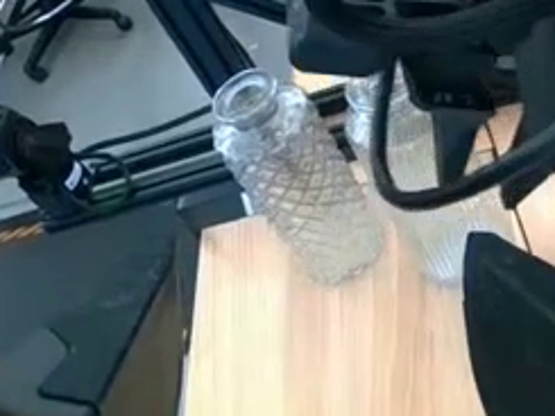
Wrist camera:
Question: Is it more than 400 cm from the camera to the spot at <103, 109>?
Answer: no

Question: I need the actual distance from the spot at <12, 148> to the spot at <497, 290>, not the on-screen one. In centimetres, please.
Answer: I'd say 65.6 cm.

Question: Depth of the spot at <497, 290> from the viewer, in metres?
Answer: The camera is 0.091 m from the spot at <497, 290>.

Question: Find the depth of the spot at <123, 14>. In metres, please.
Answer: That's 2.644 m.

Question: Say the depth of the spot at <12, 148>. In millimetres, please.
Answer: Roughly 683 mm.

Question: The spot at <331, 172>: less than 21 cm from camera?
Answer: no

